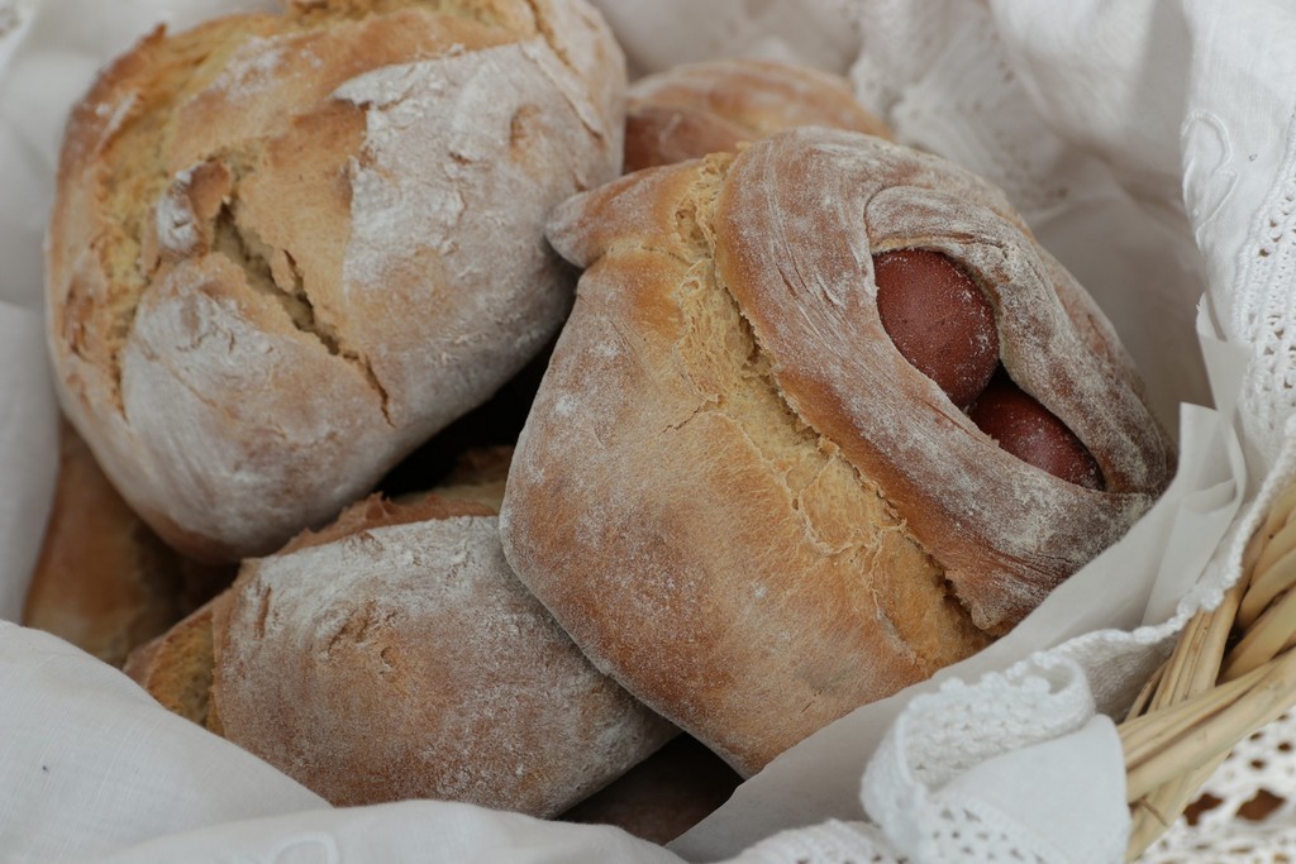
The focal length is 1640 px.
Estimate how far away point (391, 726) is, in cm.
41.3
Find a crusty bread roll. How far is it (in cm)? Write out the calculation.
Location: (806, 439)
Edge pixels: (537, 595), (1071, 278)
Size in pixels = √((1071 - 537)² + (595 - 278)²) = 621 px
Physical size ≈ 15.0 cm
Distance from the camera = focal length · physical size / size in pixels = 1640 · 15.0 / 621 = 39.6 cm
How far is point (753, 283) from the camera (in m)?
0.399
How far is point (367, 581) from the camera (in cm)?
43.2
